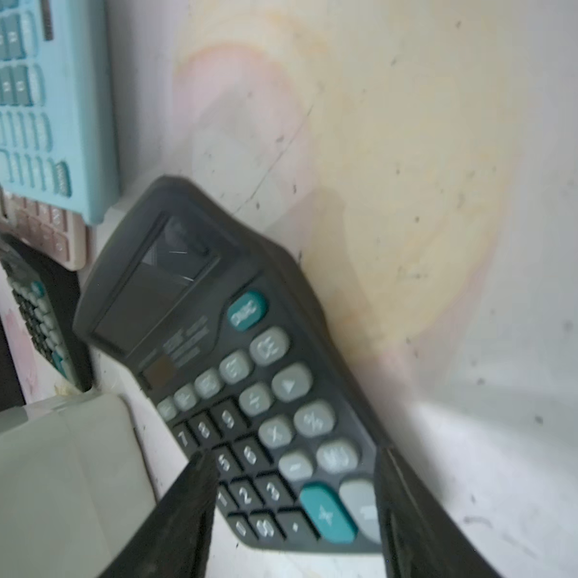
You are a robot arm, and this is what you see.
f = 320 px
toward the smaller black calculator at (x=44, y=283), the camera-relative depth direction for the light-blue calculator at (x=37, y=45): farther
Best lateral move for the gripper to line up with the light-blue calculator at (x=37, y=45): left.
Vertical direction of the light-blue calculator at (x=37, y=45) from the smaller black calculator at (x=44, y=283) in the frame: up
